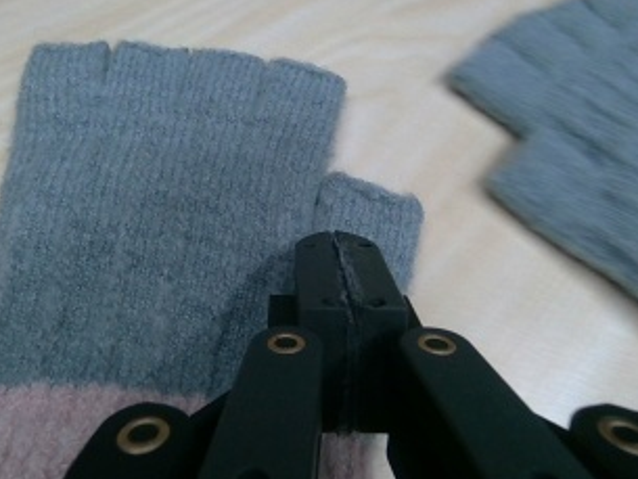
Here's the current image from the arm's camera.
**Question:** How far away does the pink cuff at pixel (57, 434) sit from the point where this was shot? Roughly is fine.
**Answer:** 8cm

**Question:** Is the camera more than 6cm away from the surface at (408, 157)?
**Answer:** Yep

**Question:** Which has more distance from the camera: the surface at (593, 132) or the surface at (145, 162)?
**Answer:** The surface at (593, 132)

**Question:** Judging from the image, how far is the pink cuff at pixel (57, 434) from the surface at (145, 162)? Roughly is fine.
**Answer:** 6cm

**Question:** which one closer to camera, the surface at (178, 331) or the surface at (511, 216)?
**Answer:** The surface at (178, 331)

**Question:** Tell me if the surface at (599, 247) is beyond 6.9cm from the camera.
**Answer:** Yep

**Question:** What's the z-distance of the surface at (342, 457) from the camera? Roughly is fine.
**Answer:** 9cm

